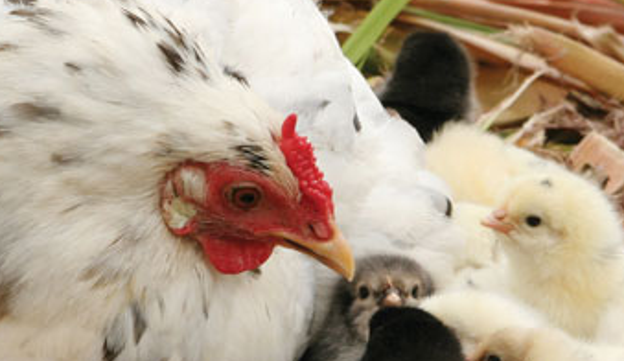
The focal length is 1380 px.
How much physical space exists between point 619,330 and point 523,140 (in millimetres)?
886

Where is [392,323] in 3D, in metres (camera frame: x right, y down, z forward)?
(0.13, 0.22, 2.13)

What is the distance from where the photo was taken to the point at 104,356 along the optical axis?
205 centimetres

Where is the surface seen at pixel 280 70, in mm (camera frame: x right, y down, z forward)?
(-55, -194, 2475)

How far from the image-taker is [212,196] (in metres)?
2.05

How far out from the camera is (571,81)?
3559mm

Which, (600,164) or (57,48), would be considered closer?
(57,48)

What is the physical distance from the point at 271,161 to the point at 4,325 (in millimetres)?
457

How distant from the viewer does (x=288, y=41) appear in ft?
8.26

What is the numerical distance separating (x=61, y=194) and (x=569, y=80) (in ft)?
6.15

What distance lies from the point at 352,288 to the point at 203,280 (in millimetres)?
394

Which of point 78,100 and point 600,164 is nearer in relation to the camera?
point 78,100

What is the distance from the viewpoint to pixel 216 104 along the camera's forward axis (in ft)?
6.74

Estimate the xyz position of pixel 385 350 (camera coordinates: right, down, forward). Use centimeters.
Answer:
(11, 26, 211)

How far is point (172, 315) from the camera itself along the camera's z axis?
82.3 inches

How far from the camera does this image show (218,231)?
2100 mm

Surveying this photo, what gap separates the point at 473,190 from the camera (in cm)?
294

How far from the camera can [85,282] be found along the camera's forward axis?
2014 millimetres

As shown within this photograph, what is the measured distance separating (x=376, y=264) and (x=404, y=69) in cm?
80

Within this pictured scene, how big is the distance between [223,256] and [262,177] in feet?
0.53
